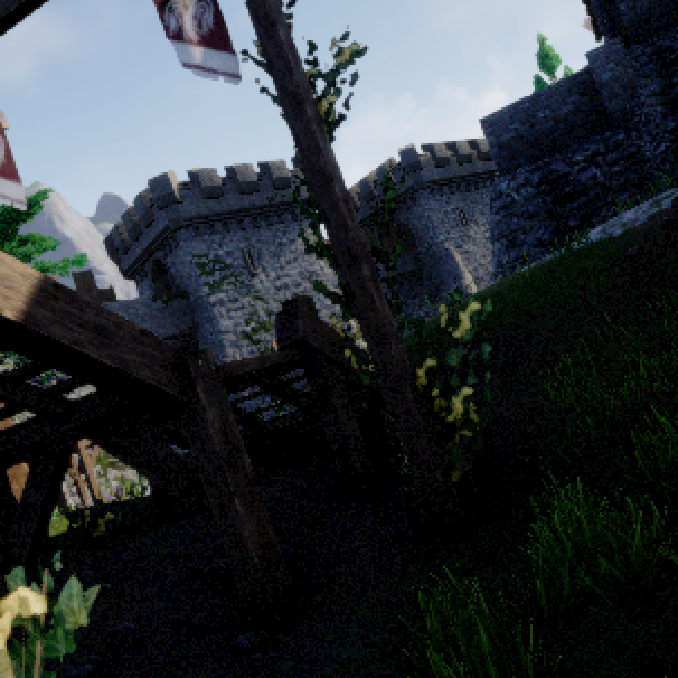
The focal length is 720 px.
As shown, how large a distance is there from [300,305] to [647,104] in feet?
46.9

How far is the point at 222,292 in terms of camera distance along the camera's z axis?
43.6m

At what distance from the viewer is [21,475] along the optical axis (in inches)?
390

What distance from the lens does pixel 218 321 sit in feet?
141

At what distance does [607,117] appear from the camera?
64.0 feet

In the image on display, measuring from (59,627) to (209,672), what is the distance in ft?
13.6

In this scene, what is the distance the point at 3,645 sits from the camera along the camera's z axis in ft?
6.54

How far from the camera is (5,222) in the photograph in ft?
43.3

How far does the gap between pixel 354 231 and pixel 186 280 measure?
125ft

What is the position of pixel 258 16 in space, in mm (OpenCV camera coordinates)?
(-822, -3380, 7517)

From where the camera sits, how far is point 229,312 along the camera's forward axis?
1713 inches

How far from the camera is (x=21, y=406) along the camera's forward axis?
21.1ft

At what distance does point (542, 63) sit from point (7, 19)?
3549 centimetres

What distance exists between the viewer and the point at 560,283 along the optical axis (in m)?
11.5

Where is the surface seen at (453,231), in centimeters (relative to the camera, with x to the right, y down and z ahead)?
(897, -842, 5507)

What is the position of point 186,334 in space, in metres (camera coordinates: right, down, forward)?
(-9.02, -0.35, 43.48)

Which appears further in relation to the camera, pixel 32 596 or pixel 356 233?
pixel 356 233

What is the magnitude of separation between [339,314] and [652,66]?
3054 centimetres

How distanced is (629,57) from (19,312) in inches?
741
